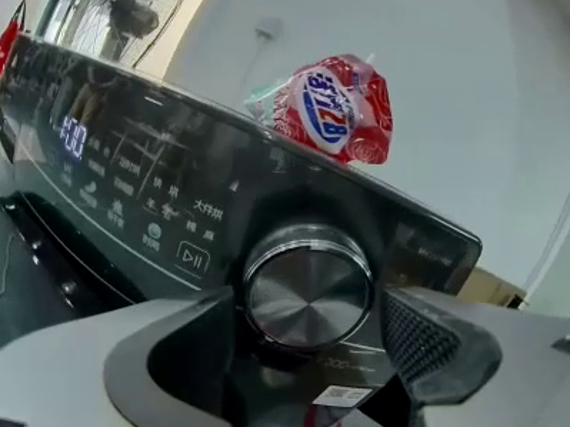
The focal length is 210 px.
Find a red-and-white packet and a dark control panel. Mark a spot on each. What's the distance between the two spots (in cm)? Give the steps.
Red-and-white packet: pixel (335, 109), depth ≈ 34.4 cm
Dark control panel: pixel (120, 166), depth ≈ 9.4 cm
Gap in the image plane ≈ 18.6 cm
Depth gap = 34.4 − 9.4 = 25.0 cm
Total distance = √(gap in the image plane² + depth gap²) = √(18.6² + 25.0²) = 31.2 cm
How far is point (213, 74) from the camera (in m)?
0.81
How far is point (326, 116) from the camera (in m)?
0.34
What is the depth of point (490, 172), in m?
0.84
